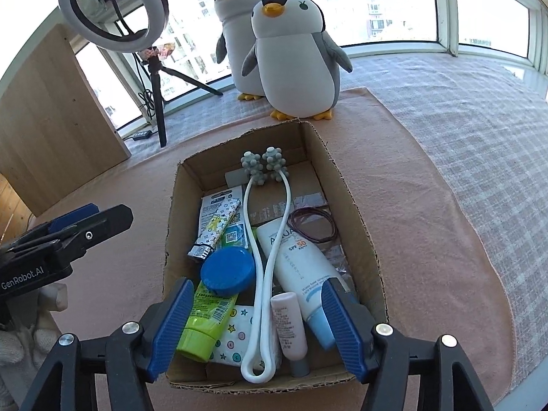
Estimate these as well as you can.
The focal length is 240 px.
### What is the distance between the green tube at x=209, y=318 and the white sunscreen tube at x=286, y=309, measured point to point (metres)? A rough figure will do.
0.06 m

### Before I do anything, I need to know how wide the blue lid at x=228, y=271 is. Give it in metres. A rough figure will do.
0.05 m

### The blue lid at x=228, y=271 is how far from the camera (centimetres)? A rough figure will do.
20 cm

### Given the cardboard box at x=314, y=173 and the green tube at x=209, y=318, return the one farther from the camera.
the cardboard box

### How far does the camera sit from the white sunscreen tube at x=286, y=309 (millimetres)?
166 mm

